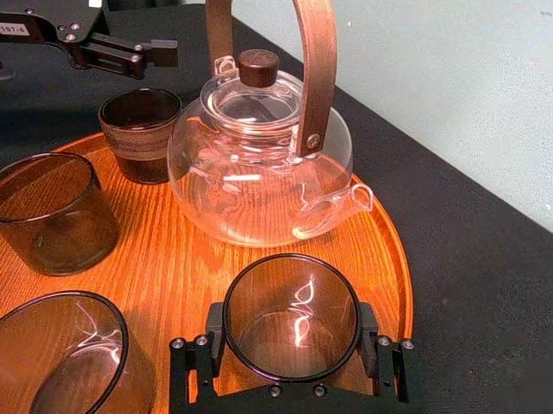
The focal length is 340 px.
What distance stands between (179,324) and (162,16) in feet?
2.042

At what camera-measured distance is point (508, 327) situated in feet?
0.741

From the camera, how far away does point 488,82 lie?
0.949 feet

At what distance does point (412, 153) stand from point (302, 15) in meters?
0.240

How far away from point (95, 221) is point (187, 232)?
0.216 feet

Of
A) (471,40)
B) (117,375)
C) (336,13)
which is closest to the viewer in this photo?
(117,375)

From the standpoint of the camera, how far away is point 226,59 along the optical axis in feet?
0.850

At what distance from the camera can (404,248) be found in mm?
269

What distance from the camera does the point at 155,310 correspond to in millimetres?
224

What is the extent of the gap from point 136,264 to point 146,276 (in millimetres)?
14

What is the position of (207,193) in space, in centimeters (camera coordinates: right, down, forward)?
(-4.8, -1.3, 23.4)

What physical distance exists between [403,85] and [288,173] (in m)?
0.230

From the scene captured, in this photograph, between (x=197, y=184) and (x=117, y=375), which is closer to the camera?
(x=117, y=375)

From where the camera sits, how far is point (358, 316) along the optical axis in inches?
6.57

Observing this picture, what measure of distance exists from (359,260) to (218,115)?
0.479 feet

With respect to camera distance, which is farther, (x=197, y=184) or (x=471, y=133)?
(x=471, y=133)

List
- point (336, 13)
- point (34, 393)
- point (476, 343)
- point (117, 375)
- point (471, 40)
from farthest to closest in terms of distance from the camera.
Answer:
1. point (336, 13)
2. point (471, 40)
3. point (476, 343)
4. point (34, 393)
5. point (117, 375)

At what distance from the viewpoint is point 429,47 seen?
325mm

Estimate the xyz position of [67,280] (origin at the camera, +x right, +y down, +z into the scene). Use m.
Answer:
(-0.147, 0.048, 0.235)

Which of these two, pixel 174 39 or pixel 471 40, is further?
pixel 174 39

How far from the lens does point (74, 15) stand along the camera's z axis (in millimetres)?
239

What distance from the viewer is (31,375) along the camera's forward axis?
179 millimetres

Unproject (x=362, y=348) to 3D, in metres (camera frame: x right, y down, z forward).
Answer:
(0.040, 0.065, 0.161)
